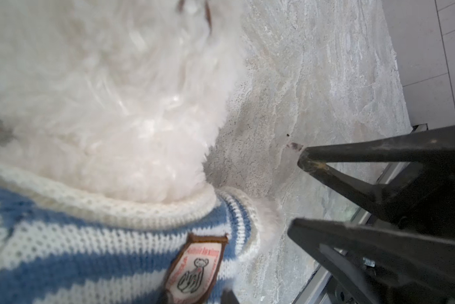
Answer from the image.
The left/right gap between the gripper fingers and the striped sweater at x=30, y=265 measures 1.6 inches to the left.
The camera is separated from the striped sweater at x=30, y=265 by 2.2 inches.
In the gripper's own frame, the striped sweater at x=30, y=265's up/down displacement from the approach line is 1.7 inches up.
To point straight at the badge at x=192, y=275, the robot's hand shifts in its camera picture up.
